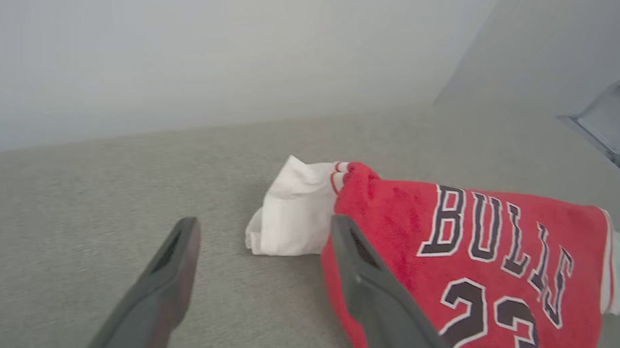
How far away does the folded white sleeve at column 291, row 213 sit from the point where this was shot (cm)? 26.7 cm
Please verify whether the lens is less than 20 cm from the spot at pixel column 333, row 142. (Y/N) N
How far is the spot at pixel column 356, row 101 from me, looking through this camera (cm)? 67.9 cm
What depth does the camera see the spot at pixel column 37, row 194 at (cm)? 28.0 cm
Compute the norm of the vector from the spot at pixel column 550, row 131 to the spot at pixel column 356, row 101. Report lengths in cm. 33.5 cm
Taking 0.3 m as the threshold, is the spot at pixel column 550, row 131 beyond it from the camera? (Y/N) Y
